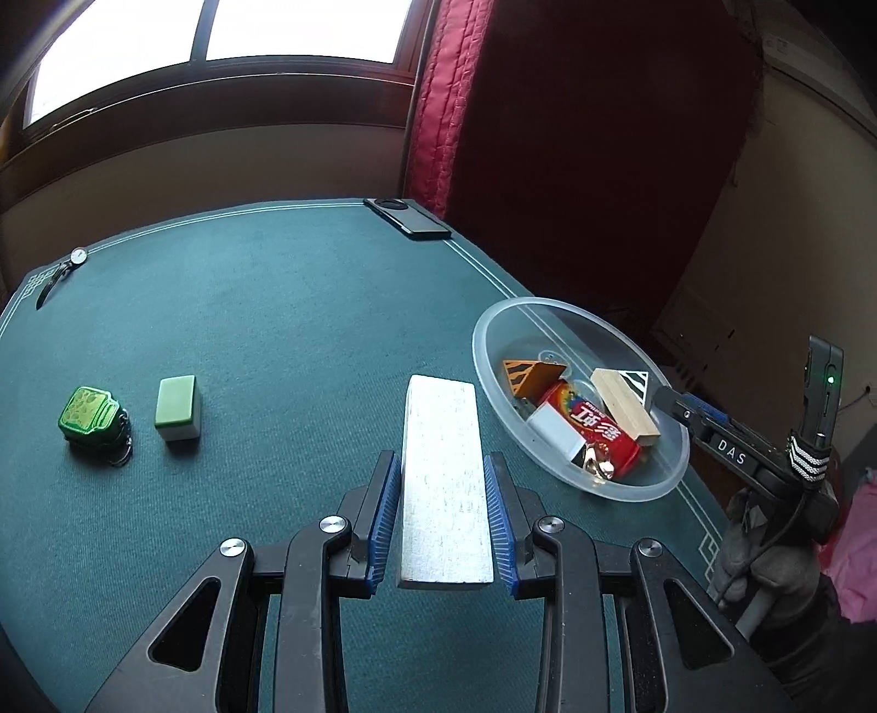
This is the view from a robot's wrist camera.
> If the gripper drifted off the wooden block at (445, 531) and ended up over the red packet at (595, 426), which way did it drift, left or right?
right
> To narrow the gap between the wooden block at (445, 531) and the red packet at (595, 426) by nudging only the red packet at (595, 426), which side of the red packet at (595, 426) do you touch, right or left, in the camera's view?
right
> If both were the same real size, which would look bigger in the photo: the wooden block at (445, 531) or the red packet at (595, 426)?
the wooden block
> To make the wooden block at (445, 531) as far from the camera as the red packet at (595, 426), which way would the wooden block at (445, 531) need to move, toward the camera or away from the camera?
away from the camera
